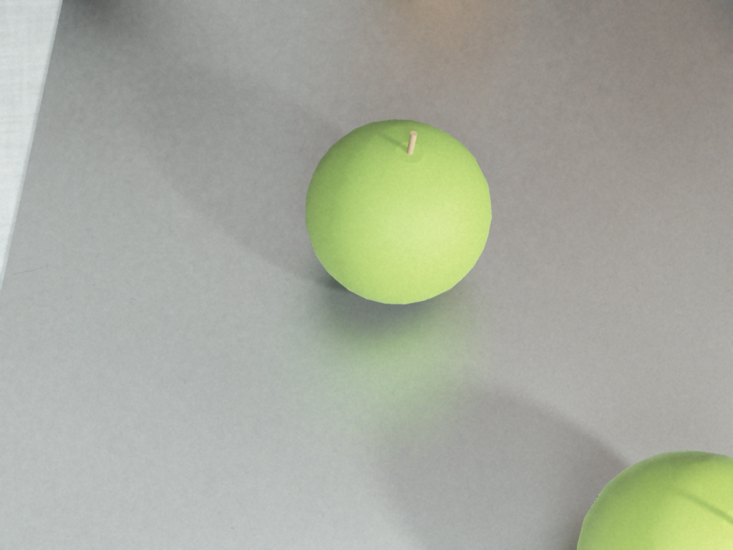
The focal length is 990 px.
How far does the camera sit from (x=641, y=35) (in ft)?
1.77

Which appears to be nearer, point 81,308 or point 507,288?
point 81,308

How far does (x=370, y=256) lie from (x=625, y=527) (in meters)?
0.13

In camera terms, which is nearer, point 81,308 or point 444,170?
point 444,170

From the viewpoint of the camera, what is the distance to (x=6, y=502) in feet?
1.14

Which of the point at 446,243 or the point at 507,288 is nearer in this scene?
the point at 446,243

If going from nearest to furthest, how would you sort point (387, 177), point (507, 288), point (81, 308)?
point (387, 177), point (81, 308), point (507, 288)

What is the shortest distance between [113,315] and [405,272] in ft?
0.40

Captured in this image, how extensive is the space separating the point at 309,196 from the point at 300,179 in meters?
0.06

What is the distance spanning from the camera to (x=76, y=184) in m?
0.44

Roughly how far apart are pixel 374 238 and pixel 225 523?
0.12 metres

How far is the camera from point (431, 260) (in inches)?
14.61

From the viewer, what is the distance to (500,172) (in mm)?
468

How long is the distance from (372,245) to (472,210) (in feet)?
0.13

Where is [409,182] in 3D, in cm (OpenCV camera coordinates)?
(1.6, -3.4, 36.6)

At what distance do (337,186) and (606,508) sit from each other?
151mm

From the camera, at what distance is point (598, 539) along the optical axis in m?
0.31

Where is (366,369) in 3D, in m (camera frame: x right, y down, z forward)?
(0.000, 0.038, 0.395)

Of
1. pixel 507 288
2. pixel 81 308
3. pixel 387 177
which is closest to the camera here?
pixel 387 177

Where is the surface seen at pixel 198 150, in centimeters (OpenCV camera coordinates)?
(-7.7, -5.8, 45.6)

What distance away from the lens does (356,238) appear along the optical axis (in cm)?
36.9

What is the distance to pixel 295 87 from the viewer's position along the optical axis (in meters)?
0.49

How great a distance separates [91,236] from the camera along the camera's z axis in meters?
0.42
